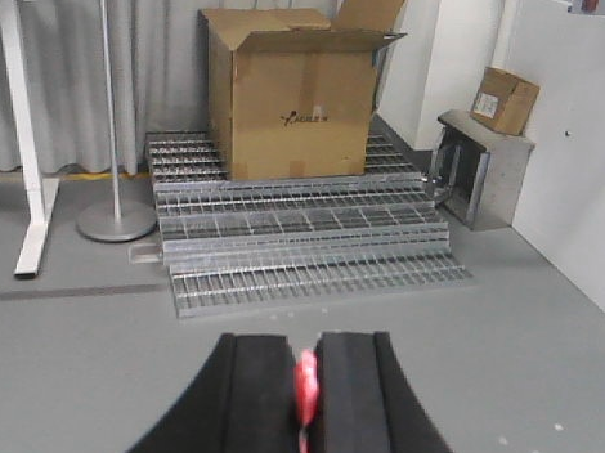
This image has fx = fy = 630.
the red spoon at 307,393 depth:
0.10 m.
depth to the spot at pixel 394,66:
2.91 m.
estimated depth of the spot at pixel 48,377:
1.56 m.
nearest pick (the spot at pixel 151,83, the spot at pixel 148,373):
The spot at pixel 148,373.
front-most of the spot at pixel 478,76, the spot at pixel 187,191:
The spot at pixel 187,191.
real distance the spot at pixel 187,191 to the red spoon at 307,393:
2.04 m.
